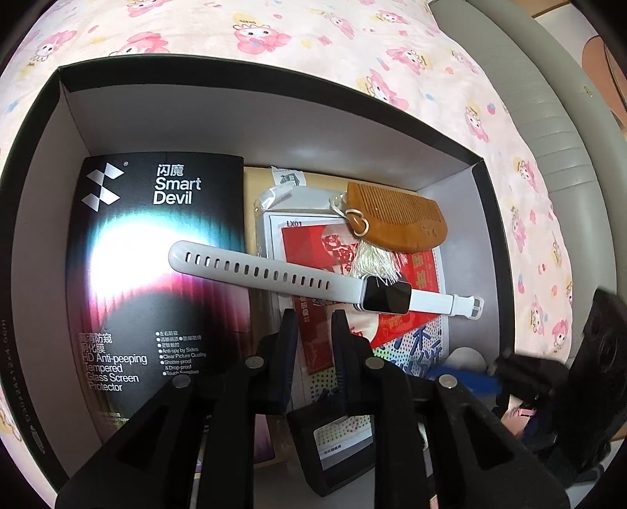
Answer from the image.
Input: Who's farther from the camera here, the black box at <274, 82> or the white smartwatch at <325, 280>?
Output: The white smartwatch, by depth.
